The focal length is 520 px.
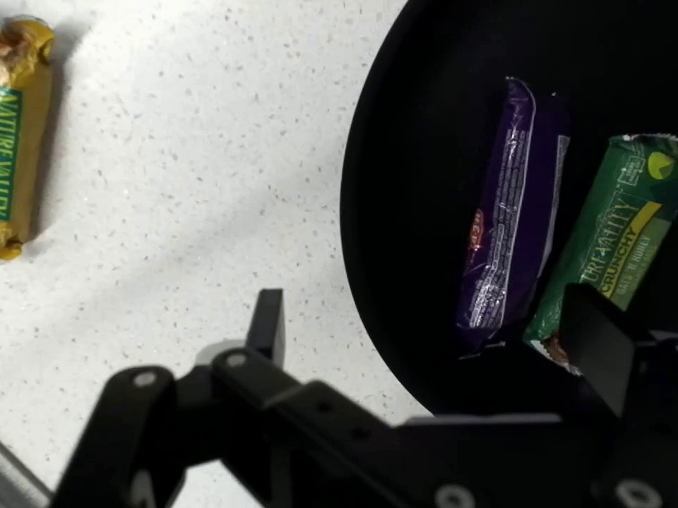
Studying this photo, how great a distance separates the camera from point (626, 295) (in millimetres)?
274

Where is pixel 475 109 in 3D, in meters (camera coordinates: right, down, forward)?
(0.069, -0.074, 0.263)

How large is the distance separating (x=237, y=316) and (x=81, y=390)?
11.0 cm

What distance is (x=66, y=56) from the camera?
0.822 feet

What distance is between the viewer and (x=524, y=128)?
0.785 ft

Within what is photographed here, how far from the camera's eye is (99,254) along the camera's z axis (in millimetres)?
284

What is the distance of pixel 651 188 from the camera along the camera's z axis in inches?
10.08

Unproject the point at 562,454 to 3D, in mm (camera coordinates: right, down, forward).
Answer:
(37, 34, 88)

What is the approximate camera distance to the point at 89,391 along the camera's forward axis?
313mm

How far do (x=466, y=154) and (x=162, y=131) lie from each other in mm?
159

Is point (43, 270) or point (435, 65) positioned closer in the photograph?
point (435, 65)

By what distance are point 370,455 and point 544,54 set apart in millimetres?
240

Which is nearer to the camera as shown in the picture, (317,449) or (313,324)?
(317,449)

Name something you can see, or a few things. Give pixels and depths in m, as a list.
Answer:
- purple-wrapped bar [508,220]: 0.254 m
- green-wrapped bar [621,220]: 0.260 m

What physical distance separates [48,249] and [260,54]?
0.159 m

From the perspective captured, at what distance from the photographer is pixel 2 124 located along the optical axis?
23.5 cm

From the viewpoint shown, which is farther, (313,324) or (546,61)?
(313,324)

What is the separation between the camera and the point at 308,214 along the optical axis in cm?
28.2
